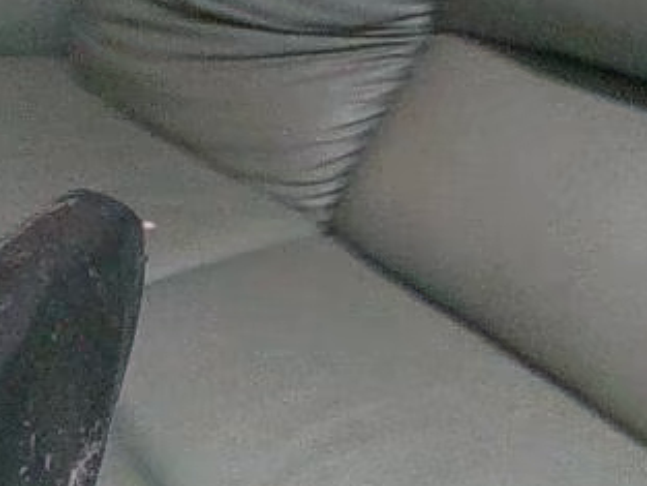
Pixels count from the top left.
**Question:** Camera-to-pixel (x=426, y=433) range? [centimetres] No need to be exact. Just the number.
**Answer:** 63

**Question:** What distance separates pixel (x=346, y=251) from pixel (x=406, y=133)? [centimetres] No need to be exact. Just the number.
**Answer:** 13

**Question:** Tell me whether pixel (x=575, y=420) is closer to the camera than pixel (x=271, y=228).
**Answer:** yep

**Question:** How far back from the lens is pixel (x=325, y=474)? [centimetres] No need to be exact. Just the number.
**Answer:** 58

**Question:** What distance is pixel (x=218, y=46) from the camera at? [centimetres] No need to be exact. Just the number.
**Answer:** 96

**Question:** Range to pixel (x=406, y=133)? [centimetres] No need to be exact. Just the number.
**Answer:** 85

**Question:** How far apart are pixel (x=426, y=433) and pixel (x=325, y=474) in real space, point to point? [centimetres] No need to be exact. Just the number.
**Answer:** 9

